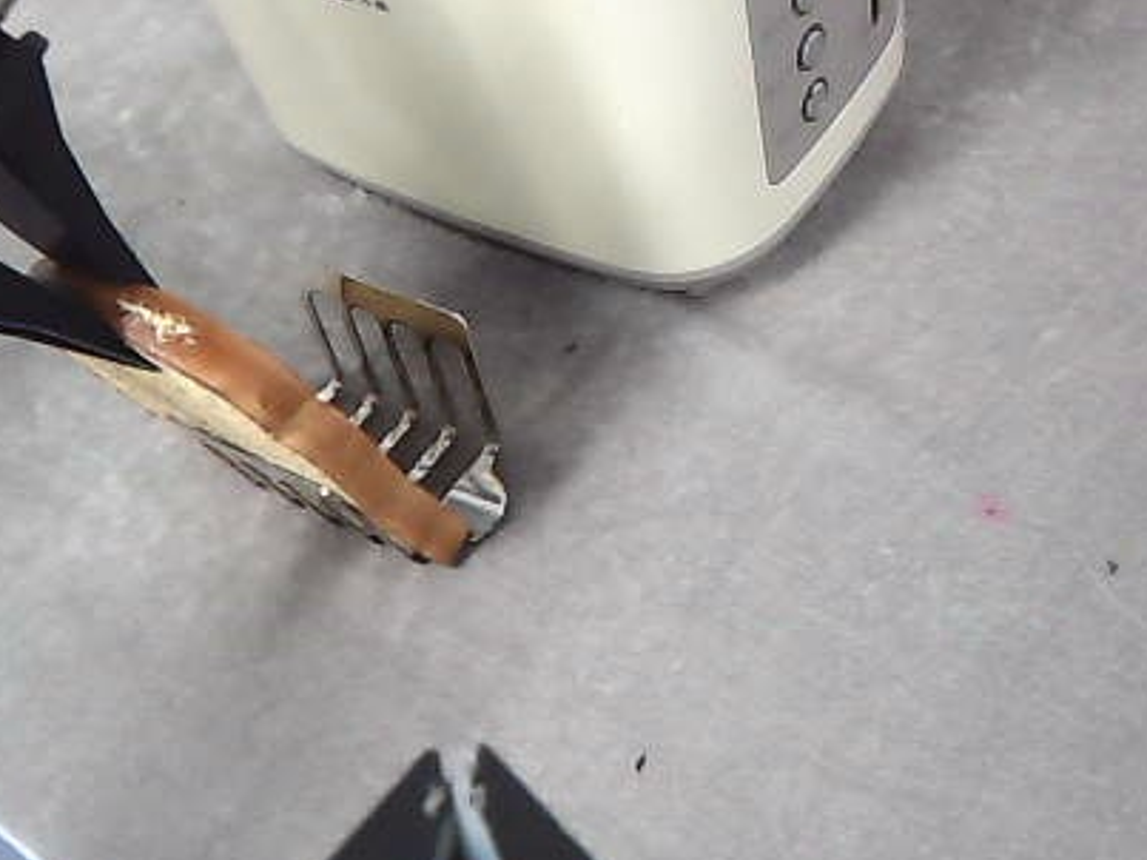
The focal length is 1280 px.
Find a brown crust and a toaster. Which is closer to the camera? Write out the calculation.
Brown crust: pixel (192, 345), depth ≈ 33.9 cm
Toaster: pixel (616, 66), depth ≈ 37.6 cm
Depths: 33.9 < 37.6
Closer: brown crust
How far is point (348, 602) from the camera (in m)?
0.446
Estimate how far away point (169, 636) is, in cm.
46.0
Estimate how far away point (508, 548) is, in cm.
43.8
